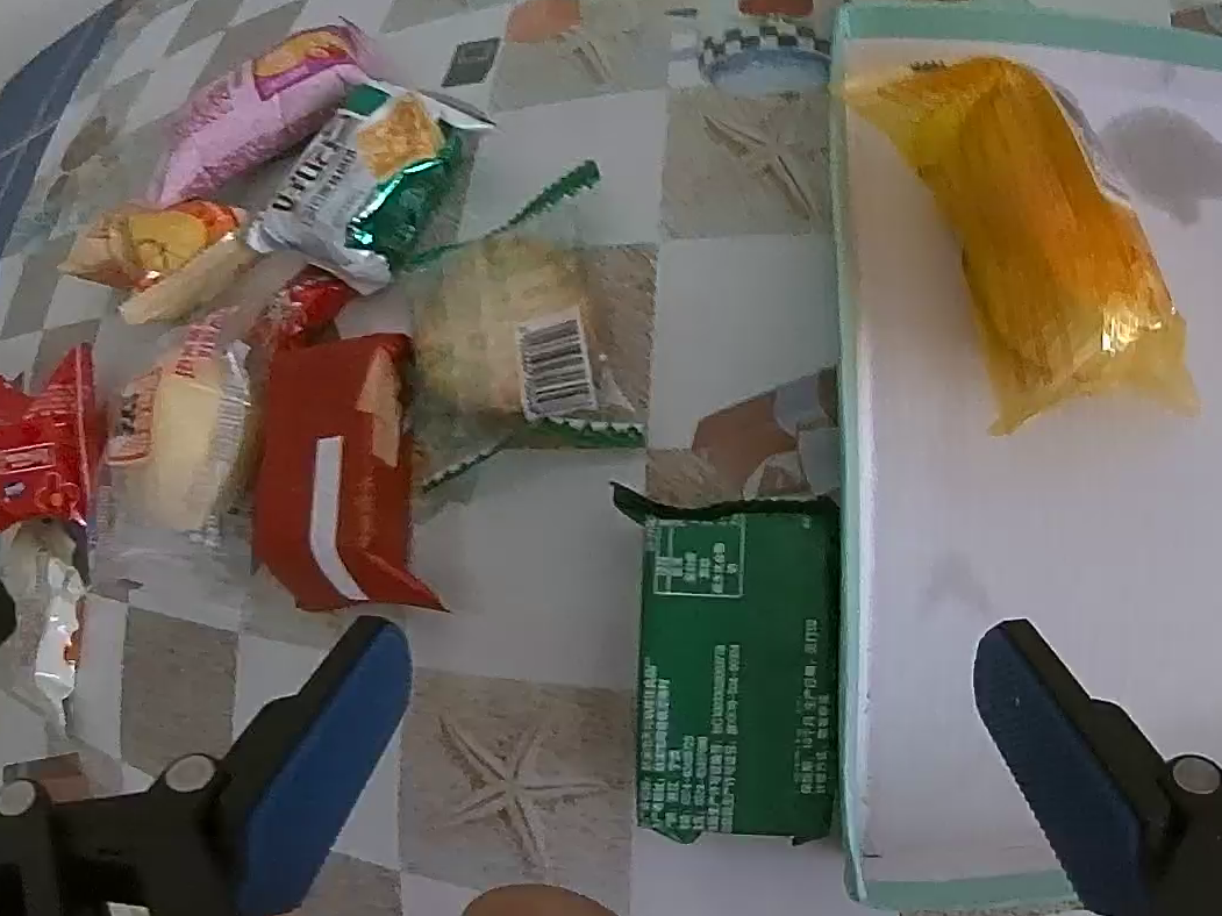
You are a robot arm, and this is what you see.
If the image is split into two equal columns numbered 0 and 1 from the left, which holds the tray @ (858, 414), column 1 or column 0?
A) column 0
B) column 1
B
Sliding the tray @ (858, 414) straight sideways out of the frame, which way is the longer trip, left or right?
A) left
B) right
A
